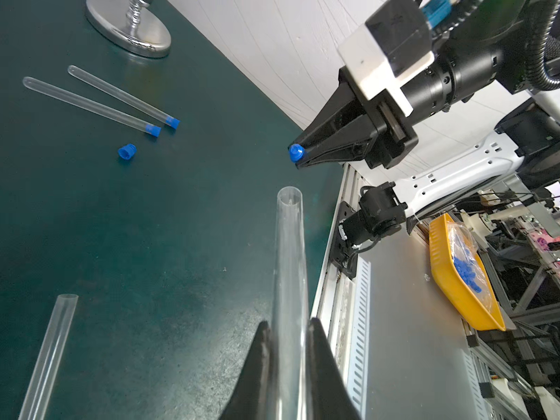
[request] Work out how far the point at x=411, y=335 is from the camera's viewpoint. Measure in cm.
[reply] 51.4 centimetres.
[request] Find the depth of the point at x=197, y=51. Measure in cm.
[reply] 59.3 centimetres.
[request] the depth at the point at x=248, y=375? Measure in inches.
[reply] 2.7 inches.
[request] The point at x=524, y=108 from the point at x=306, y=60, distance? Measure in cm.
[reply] 48.7 centimetres.
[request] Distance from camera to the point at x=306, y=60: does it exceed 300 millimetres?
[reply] Yes.
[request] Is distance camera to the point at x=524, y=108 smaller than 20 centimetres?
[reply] No.
